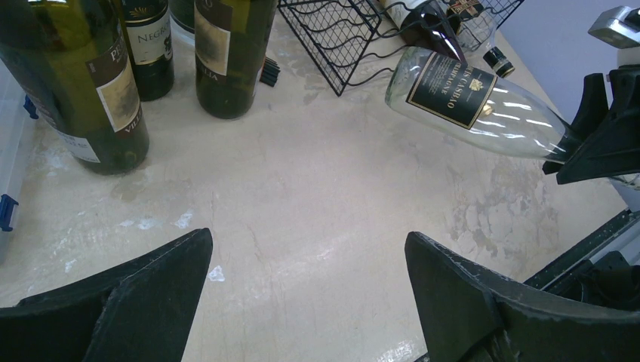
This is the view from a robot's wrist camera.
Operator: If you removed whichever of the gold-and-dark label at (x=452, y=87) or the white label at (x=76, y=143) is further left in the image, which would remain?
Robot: the gold-and-dark label
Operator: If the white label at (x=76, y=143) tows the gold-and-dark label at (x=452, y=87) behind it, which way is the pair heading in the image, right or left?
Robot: left
